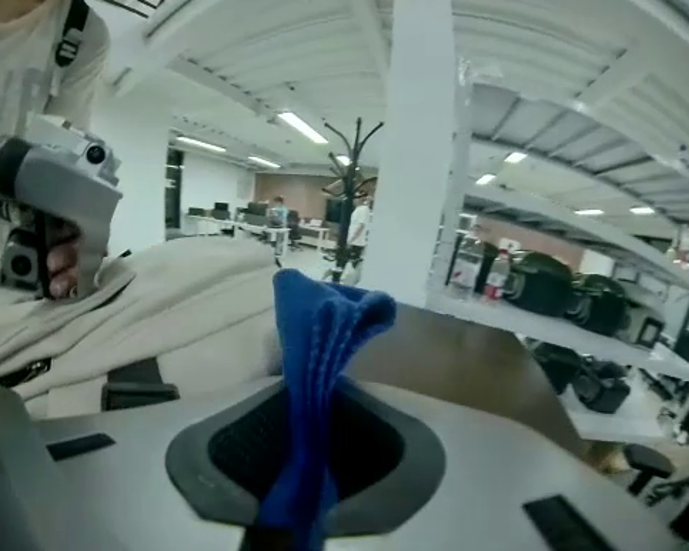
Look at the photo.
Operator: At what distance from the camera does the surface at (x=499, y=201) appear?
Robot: 630 millimeters.
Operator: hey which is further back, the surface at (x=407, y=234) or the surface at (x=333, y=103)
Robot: The surface at (x=333, y=103).
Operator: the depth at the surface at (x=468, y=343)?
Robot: 430 millimeters.
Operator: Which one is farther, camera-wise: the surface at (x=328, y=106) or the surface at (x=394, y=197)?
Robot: The surface at (x=328, y=106).
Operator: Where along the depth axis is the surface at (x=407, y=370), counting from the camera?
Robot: 326 millimeters.
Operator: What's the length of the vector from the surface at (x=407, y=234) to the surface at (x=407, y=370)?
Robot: 459 millimeters.
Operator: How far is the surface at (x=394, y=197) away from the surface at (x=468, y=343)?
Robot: 464 millimeters.
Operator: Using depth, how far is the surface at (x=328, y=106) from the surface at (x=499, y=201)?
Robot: 3072 millimeters.
